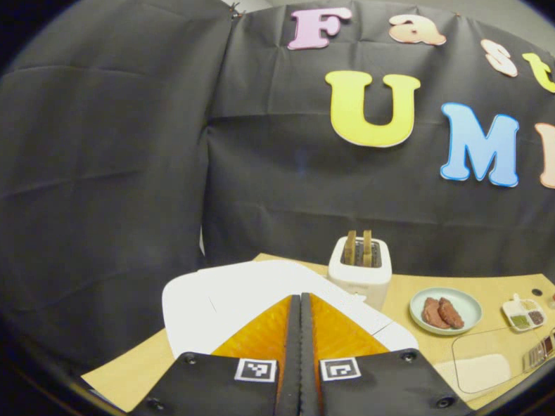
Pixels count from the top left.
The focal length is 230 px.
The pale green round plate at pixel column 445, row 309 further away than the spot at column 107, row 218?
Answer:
no
